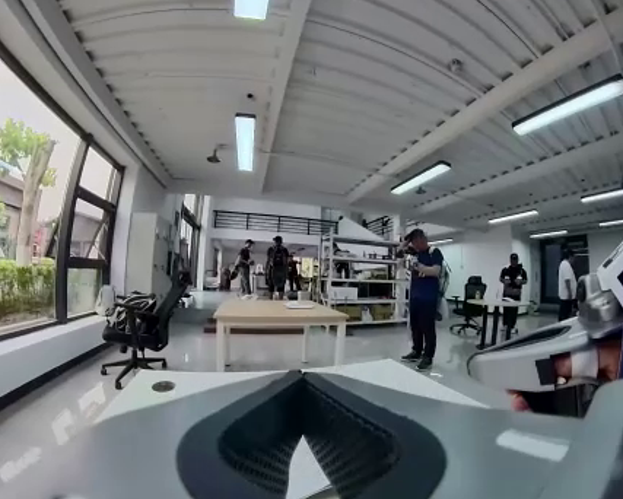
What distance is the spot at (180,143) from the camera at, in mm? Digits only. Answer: 2803
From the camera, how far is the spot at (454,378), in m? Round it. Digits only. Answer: 2.02
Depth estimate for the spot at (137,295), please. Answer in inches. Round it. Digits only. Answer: 67
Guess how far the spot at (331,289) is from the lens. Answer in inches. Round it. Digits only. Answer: 159
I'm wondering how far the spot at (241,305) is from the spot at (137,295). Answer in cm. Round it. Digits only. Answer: 103
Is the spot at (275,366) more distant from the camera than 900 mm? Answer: yes
